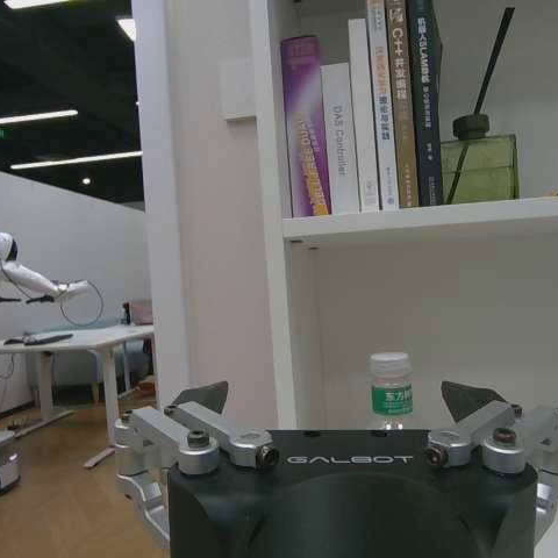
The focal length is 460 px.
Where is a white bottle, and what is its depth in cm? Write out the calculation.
Pixel: (391, 390)
Edge pixels: (371, 391), (412, 389)
Span in pixels = sqrt((412 - 371)^2 + (391 - 389)^2) = 41 px
Physical span: about 4.0 cm
Distance = focal length * physical span / span in pixels = 460 * 4.0 / 41 = 44.9 cm
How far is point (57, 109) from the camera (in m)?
5.57
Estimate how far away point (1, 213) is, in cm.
375.6
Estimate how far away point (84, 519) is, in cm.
203.9
